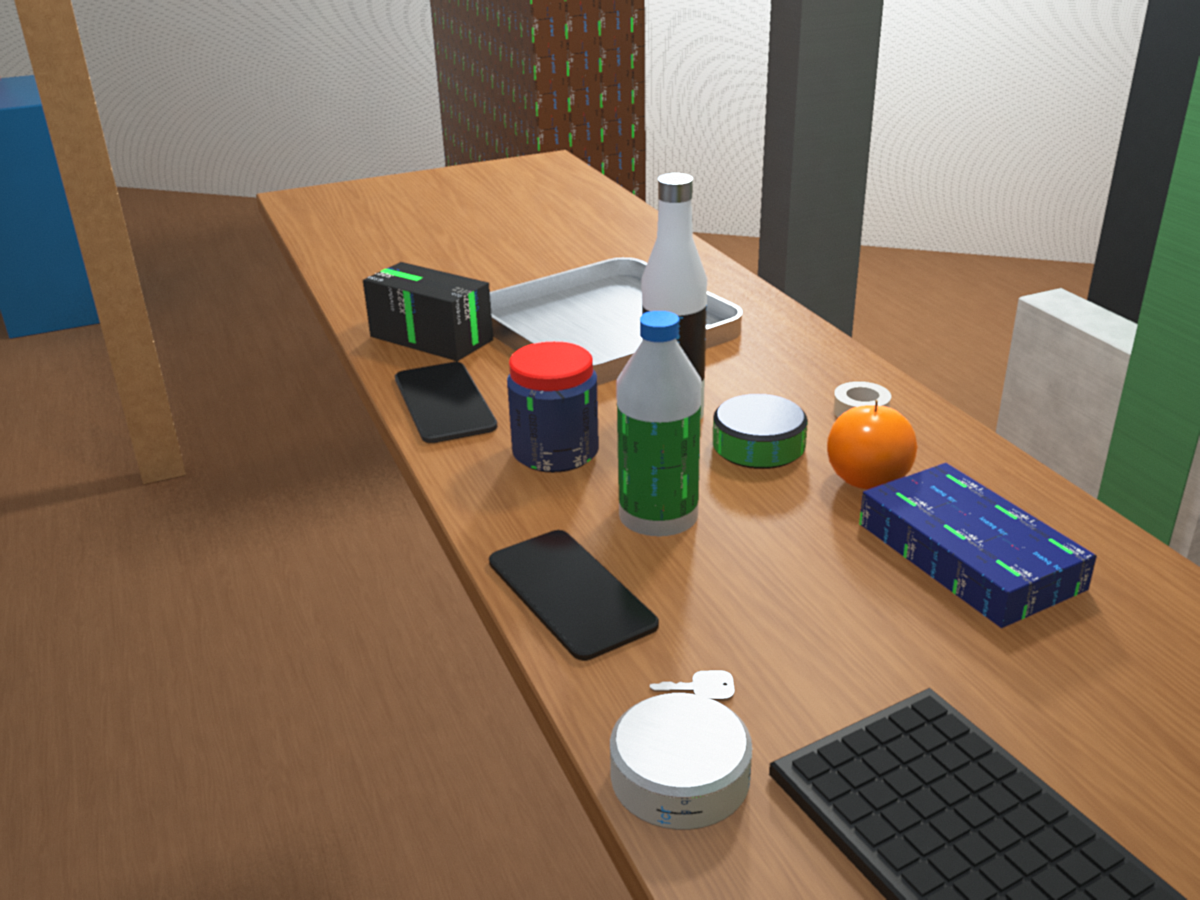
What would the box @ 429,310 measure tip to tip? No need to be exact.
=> about 143 mm
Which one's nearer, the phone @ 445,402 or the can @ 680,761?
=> the can
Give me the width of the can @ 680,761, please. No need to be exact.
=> about 82 mm
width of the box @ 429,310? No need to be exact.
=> about 90 mm
